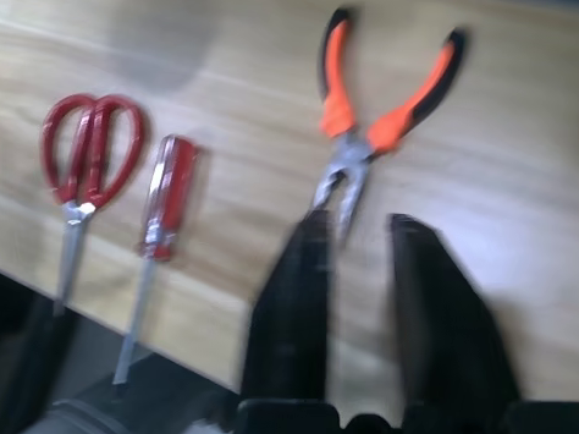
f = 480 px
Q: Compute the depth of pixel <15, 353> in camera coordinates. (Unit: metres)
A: about 1.137 m
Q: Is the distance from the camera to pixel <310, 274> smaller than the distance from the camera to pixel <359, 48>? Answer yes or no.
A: yes
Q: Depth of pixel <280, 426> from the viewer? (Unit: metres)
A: about 0.063 m
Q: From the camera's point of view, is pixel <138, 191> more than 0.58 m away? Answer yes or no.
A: no
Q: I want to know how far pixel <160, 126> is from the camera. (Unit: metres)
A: about 0.372 m
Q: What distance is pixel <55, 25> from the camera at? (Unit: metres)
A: about 0.427 m
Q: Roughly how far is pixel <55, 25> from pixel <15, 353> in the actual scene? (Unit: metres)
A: about 0.947 m
